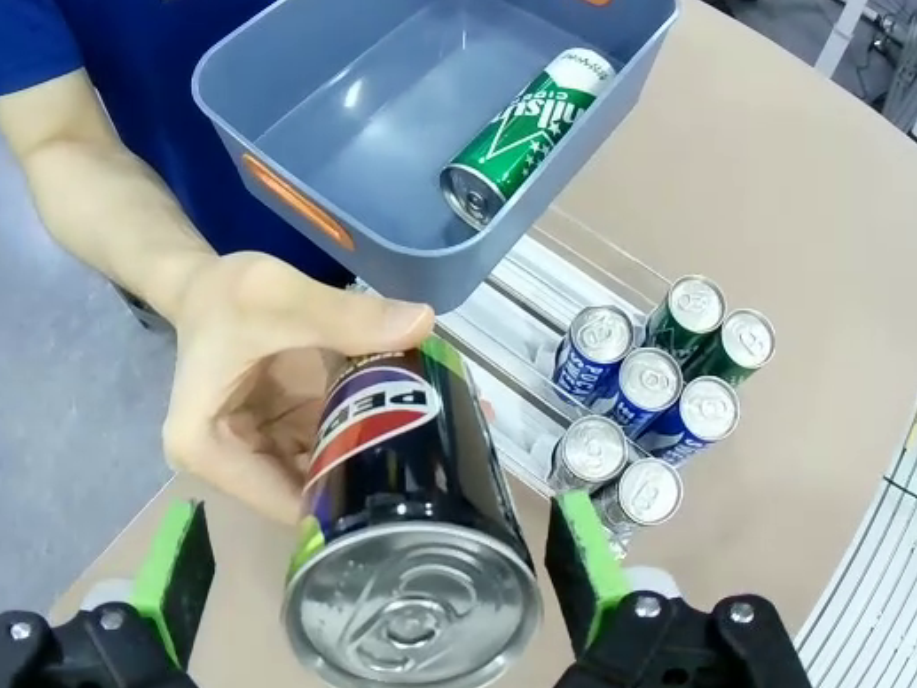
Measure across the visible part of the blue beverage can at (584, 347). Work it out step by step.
Real span ≈ 4.9 cm
Edge pixels: (566, 335), (616, 370)
Apparent span = √((616 − 566)² + (370 − 335)²) = 61 px
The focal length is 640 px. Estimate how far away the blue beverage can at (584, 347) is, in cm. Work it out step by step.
Depth = focal length × real span / apparent span = 640 × 4.9 / 61 = 51.4 cm
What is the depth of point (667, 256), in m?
0.652
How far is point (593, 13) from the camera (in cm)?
41.7
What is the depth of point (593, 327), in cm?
49.2
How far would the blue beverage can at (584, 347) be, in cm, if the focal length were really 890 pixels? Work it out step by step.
Depth = focal length × real span / apparent span = 890 × 4.9 / 61 = 71.5 cm
